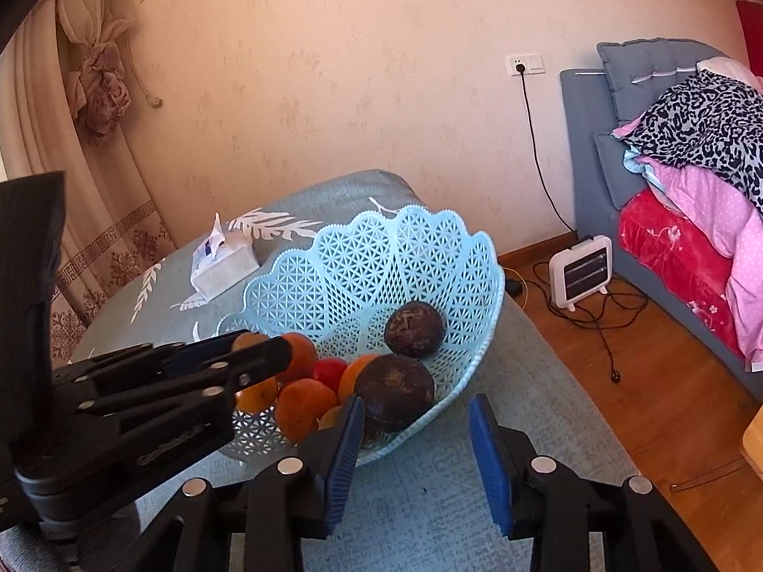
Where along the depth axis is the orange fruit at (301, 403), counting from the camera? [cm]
16.8

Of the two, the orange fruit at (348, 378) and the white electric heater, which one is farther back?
white electric heater

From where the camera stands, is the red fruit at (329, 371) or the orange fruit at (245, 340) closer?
orange fruit

